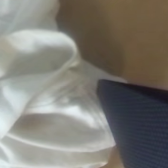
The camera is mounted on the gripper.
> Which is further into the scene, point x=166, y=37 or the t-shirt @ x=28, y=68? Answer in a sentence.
Of point x=166, y=37 and the t-shirt @ x=28, y=68, the camera is farther from point x=166, y=37.
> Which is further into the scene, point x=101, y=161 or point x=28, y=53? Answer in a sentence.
Of point x=101, y=161 and point x=28, y=53, the camera is farther from point x=101, y=161.
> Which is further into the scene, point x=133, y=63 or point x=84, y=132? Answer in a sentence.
Of point x=133, y=63 and point x=84, y=132, the camera is farther from point x=133, y=63.
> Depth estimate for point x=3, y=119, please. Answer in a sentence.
Point x=3, y=119 has a depth from the camera of 14.7 cm.
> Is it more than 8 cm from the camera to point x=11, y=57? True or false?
True
